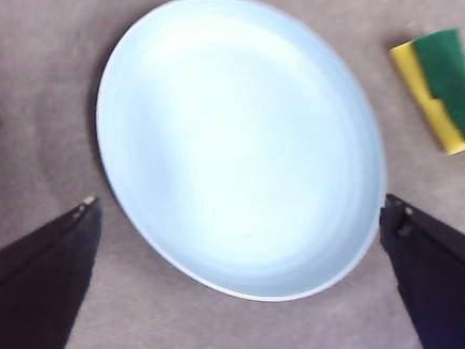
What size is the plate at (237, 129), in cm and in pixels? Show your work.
Real size ≈ 19.8 cm
Edge pixels: (127, 33), (357, 263)
Size in the image = sqrt((357 - 127)^2 + (263 - 33)^2) = 325 px
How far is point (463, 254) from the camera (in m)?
0.096
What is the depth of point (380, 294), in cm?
33.9
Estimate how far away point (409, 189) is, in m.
0.390
